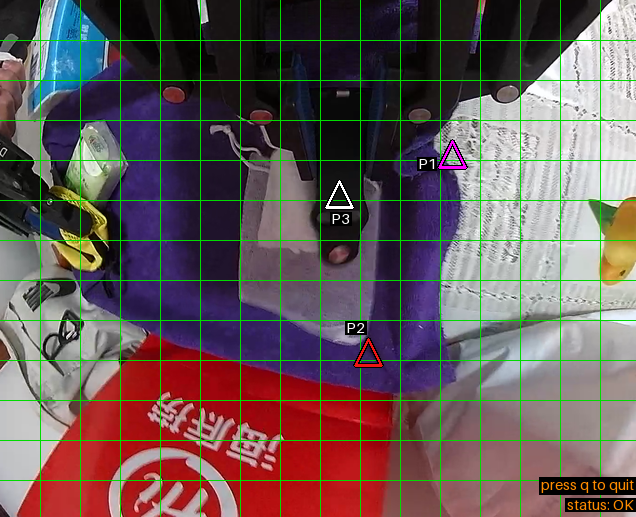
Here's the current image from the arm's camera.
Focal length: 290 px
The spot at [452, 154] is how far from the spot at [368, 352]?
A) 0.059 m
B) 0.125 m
B)
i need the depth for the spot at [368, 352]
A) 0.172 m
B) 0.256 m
A)
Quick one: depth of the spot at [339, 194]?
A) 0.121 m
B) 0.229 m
A)
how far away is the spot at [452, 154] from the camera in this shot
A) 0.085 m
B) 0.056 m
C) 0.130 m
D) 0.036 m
C)
